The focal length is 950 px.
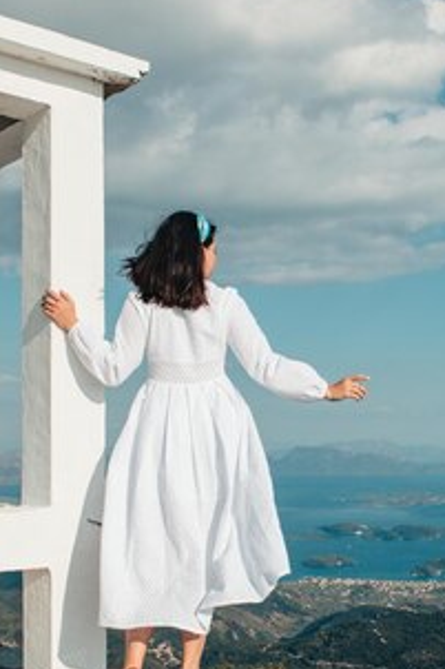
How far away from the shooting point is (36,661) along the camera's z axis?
139 inches

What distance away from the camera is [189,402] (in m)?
3.40

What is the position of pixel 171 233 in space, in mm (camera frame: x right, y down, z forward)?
(-177, -358, 3465)

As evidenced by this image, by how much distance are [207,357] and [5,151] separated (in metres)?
1.48

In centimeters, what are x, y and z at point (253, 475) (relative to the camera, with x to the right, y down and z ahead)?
(11, 51, 341)

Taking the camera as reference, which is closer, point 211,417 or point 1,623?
point 211,417

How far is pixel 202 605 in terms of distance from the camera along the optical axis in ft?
11.0

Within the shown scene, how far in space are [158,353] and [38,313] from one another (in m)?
0.51

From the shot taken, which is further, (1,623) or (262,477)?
(1,623)

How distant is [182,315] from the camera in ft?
11.3

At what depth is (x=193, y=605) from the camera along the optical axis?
3.30 metres

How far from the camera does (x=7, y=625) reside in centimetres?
7352

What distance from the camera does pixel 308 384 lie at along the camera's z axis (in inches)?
134

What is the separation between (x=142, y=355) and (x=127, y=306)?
0.60 ft

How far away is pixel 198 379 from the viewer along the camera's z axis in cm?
343

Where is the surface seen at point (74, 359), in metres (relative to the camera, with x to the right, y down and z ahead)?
(-0.54, 0.10, 3.57)

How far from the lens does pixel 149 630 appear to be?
136 inches

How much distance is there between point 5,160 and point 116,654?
148 ft

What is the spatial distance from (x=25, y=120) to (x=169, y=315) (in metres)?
1.00

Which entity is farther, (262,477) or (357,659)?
(357,659)

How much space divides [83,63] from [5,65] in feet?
0.90
